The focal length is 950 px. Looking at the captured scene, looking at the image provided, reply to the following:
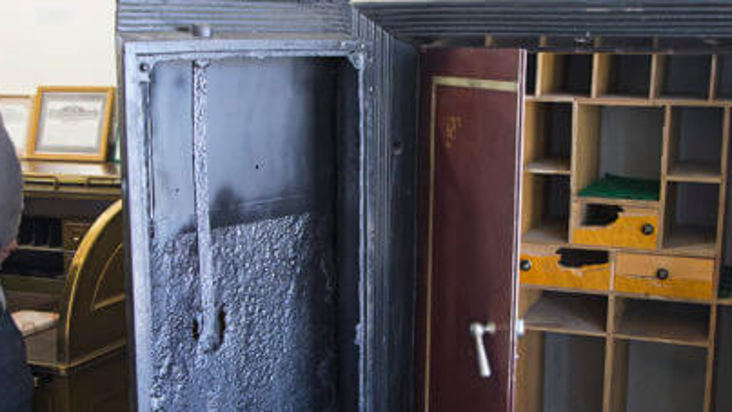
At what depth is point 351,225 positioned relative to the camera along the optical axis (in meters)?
2.28

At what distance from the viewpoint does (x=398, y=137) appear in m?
2.43

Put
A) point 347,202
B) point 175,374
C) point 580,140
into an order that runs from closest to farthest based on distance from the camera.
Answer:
point 175,374 < point 347,202 < point 580,140

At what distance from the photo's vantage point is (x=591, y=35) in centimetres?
227

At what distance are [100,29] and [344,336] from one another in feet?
5.33

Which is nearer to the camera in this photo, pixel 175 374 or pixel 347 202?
pixel 175 374

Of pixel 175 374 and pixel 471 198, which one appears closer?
pixel 175 374

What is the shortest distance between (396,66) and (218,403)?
37.0 inches

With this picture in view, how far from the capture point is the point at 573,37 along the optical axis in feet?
7.68

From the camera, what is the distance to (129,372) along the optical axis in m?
1.76

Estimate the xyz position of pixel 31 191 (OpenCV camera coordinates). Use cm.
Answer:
(-100, -4, 286)

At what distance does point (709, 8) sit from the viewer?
2.09 meters

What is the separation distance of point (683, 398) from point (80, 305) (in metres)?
2.12

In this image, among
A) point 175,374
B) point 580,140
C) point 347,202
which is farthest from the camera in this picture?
point 580,140

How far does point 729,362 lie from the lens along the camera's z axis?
3.26m

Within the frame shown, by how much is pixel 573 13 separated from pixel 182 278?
1.07m

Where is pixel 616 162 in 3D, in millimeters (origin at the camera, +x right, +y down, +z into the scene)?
(866, -150, 3290)

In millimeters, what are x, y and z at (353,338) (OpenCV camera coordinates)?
(-31, 322, 2312)

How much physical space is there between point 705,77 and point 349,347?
158cm

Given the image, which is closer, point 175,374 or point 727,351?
point 175,374

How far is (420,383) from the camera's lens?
8.68ft

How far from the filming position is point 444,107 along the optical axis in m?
2.47

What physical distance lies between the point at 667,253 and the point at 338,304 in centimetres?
115
